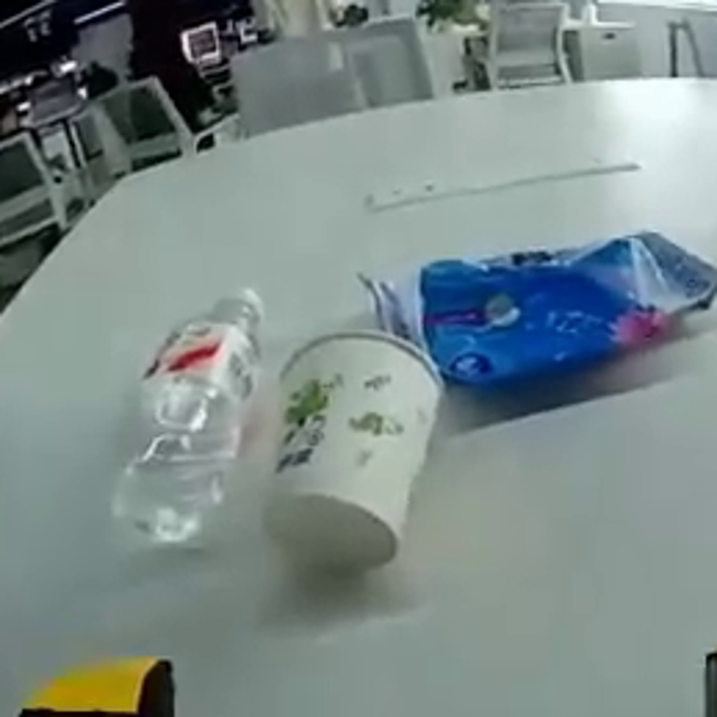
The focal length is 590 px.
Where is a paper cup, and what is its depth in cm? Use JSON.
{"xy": [355, 391], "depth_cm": 22.4}
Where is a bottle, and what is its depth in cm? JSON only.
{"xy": [195, 391], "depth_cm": 26.0}
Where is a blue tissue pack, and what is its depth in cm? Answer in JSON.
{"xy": [527, 314], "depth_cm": 31.0}
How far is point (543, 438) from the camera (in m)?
0.277
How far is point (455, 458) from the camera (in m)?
0.274
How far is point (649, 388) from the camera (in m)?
0.295
